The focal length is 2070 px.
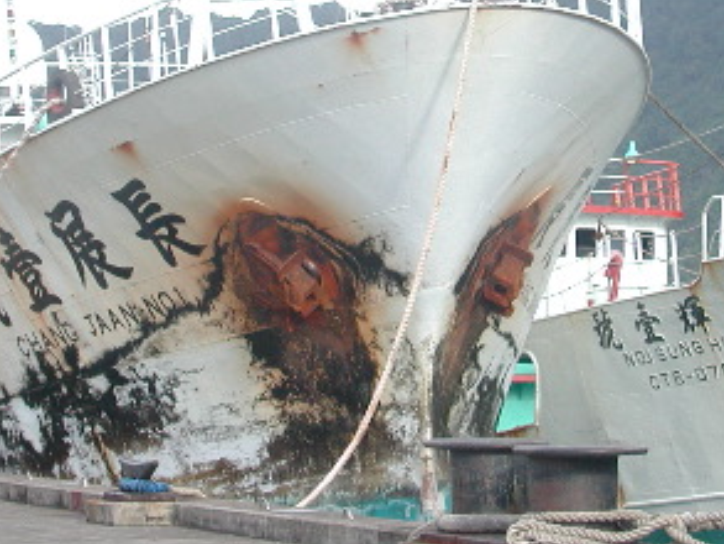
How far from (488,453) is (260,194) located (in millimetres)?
6068

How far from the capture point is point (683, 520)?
30.5 feet

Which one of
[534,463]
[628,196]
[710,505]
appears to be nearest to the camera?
[534,463]

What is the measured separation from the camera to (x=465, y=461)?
10476 mm

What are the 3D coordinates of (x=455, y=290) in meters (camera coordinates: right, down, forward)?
(0.74, 0.15, 16.38)

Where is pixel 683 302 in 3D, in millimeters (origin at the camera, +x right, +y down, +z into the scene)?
(3174, 306, 20429)

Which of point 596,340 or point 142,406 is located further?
point 596,340

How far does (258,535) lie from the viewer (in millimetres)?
12016

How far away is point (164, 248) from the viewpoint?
1655cm

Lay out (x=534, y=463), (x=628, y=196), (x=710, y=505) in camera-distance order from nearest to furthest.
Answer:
(x=534, y=463), (x=710, y=505), (x=628, y=196)

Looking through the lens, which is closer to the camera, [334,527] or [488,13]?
[334,527]

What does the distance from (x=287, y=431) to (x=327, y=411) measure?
0.38m

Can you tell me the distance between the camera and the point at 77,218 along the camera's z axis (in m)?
17.0

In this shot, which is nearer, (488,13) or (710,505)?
(488,13)

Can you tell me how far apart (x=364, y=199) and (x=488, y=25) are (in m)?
1.64

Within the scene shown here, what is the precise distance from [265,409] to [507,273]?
2.30 m

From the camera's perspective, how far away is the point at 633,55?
17.7 metres

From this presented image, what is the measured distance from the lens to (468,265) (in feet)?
54.0

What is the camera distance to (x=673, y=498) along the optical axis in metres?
21.2

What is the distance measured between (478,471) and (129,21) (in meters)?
7.57

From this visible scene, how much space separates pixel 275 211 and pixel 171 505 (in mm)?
3742

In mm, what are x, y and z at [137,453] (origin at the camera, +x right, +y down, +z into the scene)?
(-1853, 1494, 17245)

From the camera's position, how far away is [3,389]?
18710 millimetres
